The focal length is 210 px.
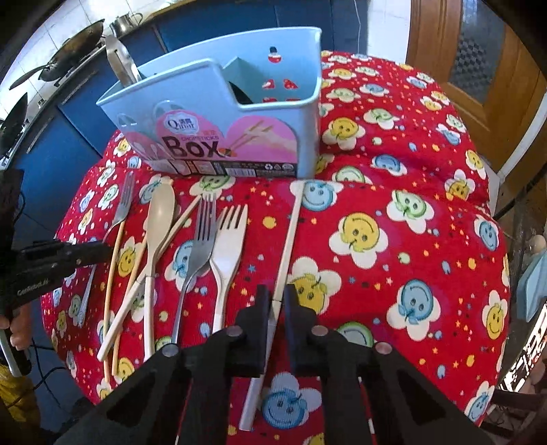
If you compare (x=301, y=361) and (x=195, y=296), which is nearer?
(x=301, y=361)

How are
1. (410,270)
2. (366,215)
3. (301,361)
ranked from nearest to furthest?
(301,361), (410,270), (366,215)

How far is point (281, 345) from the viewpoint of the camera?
0.11 m

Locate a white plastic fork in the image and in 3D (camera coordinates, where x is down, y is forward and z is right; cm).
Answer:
(227, 246), at (0.6, 13.7, -3.1)

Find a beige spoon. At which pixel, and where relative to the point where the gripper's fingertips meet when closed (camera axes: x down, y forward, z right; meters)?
[160,212], offset (-0.057, 0.027, -0.096)

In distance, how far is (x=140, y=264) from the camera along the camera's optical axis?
15.3 cm

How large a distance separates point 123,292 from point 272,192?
15.8 centimetres

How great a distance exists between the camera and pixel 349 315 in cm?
11.4

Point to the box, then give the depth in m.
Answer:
(211, 86), 0.092 m

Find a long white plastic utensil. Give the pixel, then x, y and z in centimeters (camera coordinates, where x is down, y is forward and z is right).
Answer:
(290,236), at (-0.1, 14.0, 1.1)

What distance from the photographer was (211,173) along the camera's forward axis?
18.1 centimetres

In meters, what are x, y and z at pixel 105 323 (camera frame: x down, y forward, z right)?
(0.080, 0.136, -0.157)

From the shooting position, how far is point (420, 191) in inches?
5.75

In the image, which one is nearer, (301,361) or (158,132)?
(301,361)

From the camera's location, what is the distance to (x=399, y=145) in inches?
6.28

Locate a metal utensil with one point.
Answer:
[119, 62]

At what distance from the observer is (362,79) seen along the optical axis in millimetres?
213

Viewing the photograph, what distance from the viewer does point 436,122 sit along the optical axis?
0.545 feet

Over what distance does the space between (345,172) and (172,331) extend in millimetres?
193

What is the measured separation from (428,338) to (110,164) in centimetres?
44.6

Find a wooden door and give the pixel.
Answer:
[478,68]

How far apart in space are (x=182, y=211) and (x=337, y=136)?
15.6cm

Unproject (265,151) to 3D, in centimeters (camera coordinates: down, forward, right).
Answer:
(-6.2, 14.3, -0.6)
